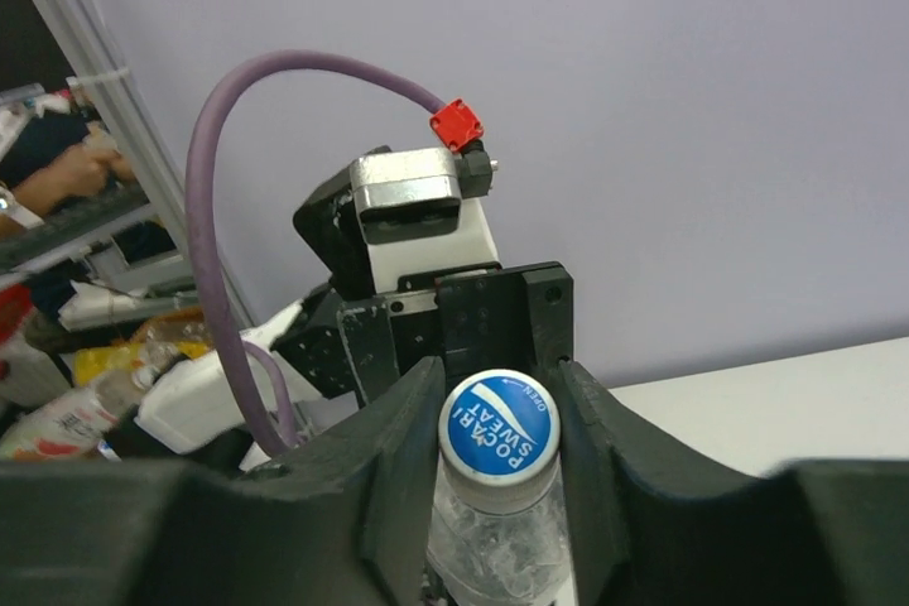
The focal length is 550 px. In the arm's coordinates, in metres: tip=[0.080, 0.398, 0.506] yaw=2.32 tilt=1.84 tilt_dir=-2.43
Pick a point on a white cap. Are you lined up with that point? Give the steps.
White cap: at (500, 413)
Going straight down, the gripper lands: below the image
Offset right in the image ≈ 0.001 m
Offset up in the image ≈ -0.020 m (as if seen from straight overhead; perspective puts the point's pixel above the landing spot)
Image right, in the arm's axes = (cos(yaw), sin(yaw)) = (cos(2.32), sin(2.32)) = (-0.681, 0.732)
Image up, in the arm's axes = (-sin(yaw), cos(yaw)) = (-0.732, -0.681)
Move = offset right · image right + offset up · image up = 0.001 · (-0.681, 0.732) + (-0.020) · (-0.732, -0.681) = (0.014, 0.014) m
New position = tip + move = (0.080, 0.398) + (0.014, 0.014) = (0.094, 0.412) m
Length of the move = √(0.014² + 0.014²) = 0.01980 m
Lined up (within 0.02 m)? 0.01980 < 0.02, so yes
